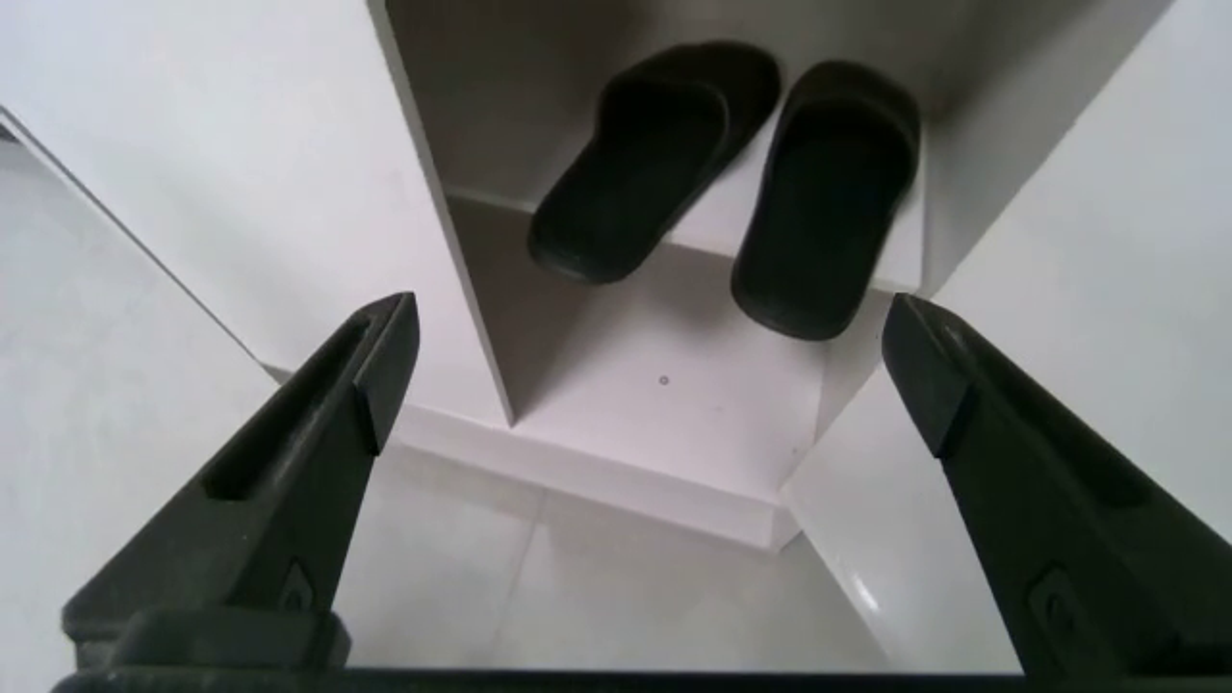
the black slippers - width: 8 centimeters
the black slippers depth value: 38 centimeters
